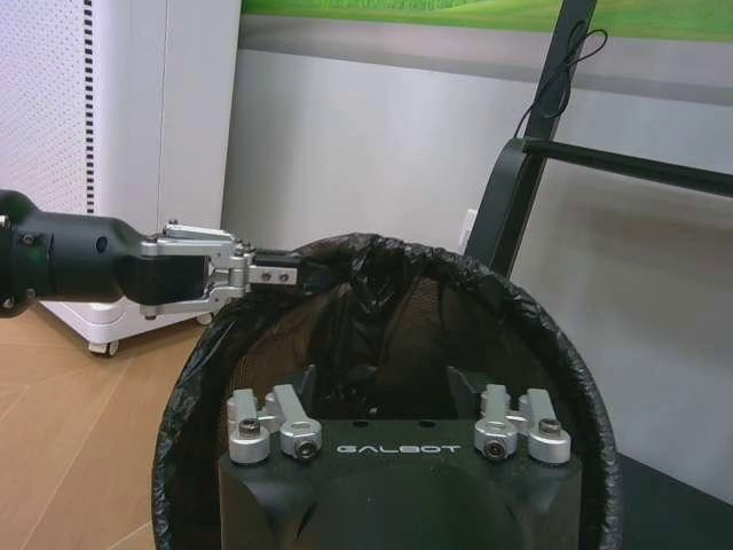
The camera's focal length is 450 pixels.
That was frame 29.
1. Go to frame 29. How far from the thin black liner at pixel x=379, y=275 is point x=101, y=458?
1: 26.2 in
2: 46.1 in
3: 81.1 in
1
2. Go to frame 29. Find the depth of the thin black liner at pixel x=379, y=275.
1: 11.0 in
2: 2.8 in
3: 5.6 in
1
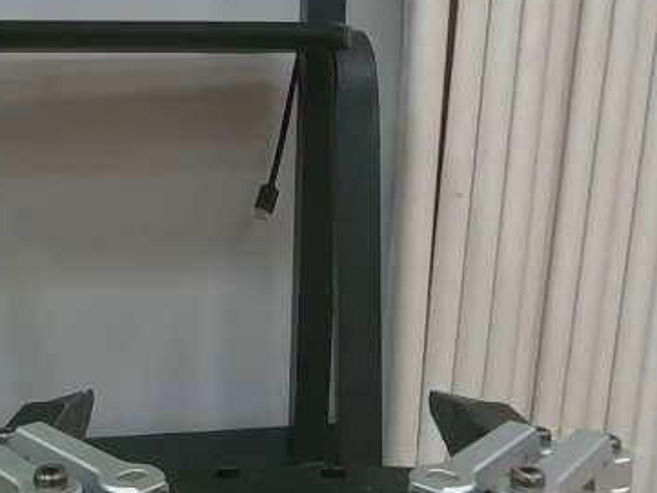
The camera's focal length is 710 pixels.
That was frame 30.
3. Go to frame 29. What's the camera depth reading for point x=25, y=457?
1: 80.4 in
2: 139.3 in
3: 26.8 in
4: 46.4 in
3
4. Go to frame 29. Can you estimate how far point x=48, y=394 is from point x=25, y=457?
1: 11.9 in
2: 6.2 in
2
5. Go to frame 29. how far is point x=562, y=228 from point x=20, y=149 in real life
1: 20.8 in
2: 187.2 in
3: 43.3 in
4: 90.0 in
3
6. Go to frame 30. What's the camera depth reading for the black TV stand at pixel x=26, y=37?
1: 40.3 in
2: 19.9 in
2
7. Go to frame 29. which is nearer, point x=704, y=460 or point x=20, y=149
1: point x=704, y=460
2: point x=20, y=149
1
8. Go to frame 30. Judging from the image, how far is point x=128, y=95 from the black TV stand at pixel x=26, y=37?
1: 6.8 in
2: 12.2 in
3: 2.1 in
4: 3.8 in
2
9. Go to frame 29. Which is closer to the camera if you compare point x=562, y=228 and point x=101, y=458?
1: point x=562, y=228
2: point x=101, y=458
2
